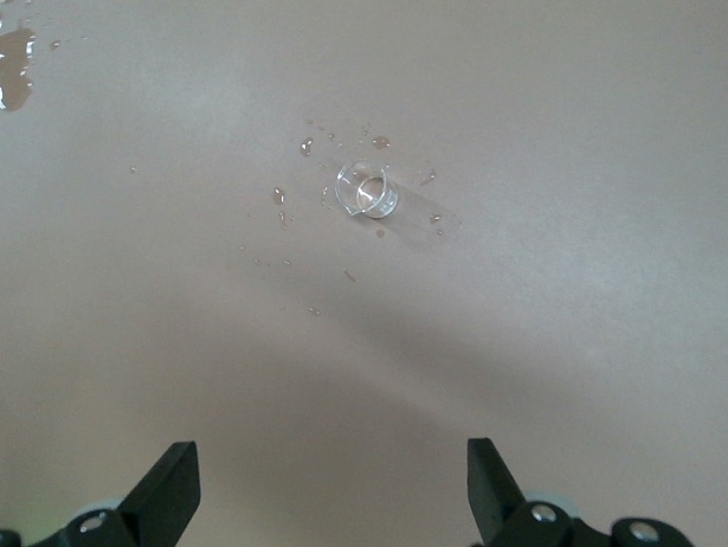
Input: Tell me the distance from the viewpoint to the point at column 601, row 519. (in inches)
Output: 16.3 in
Input: distance from camera to the point at column 278, row 474 in inches?
Output: 20.3 in
Input: Quick one: depth of the point at column 556, row 200 in inches?
Output: 17.0 in
Input: what is distance of the point at column 720, row 315 to the camera
(in inches)
Output: 15.3 in
Input: Tell me how far into the scene the point at column 72, row 211 sits, measured from the camera. (in inches)
Output: 24.5 in
Input: Judge whether the point at column 720, row 84 lies more than 9.8 in away from the camera. Yes or no?
Output: yes
Input: Need depth of the point at column 406, row 225 from the camera. (in inches)
Output: 18.8 in
